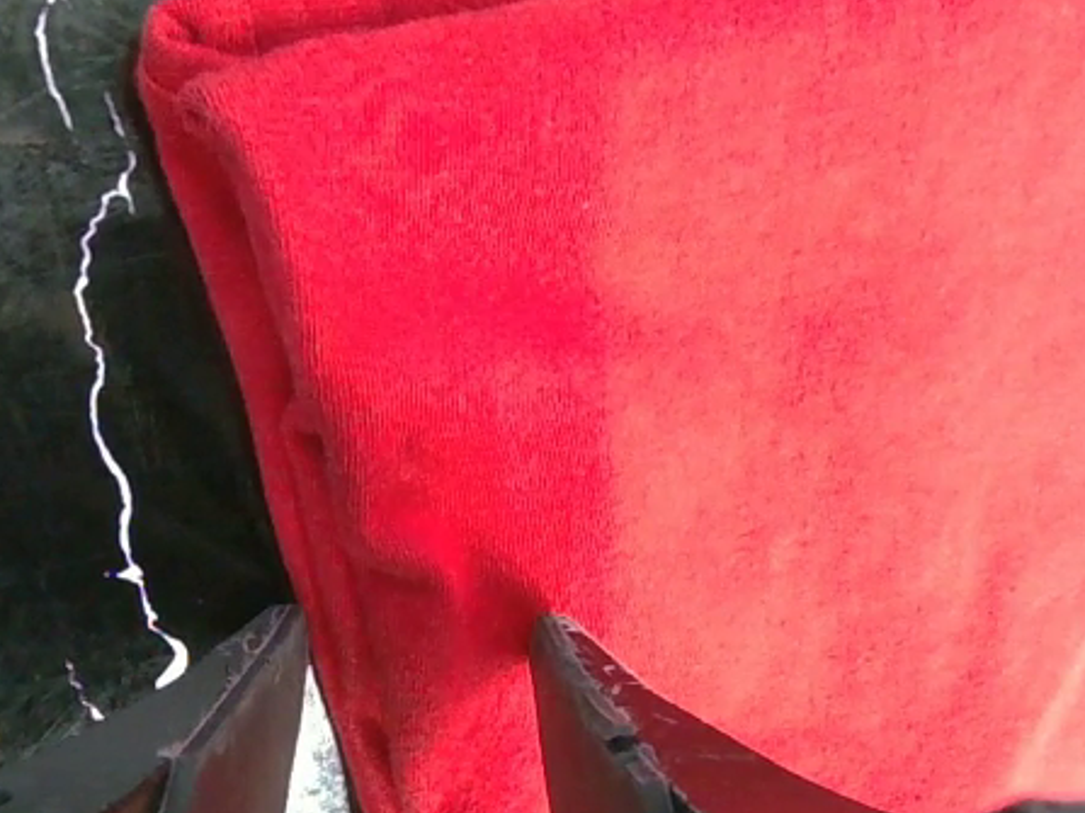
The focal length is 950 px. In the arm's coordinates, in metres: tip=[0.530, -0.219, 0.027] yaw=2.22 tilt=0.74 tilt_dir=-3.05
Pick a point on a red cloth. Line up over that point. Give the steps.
Red cloth: pixel (724, 311)
Going straight down, the gripper lands at: (411, 631)
Error right in the picture: about 0.048 m
Error up in the picture: about 0.050 m
Picture right, in the arm's axes = (cos(yaw), sin(yaw)) = (cos(2.22), sin(2.22)) = (-0.605, 0.797)
Picture up, in the arm's axes = (-sin(yaw), cos(yaw)) = (-0.797, -0.605)
Move = error right * picture right + error up * picture up = 0.048 * (-0.605, 0.797) + 0.050 * (-0.797, -0.605) = (-0.069, 0.008) m
New position = tip + move = (0.530, -0.219) + (-0.069, 0.008) = (0.461, -0.211) m
Length of the move = sqrt((-0.069)^2 + 0.008^2) = 0.069 m
Lined up before moving (within 0.02 m)? 0.069 >= 0.02, so no
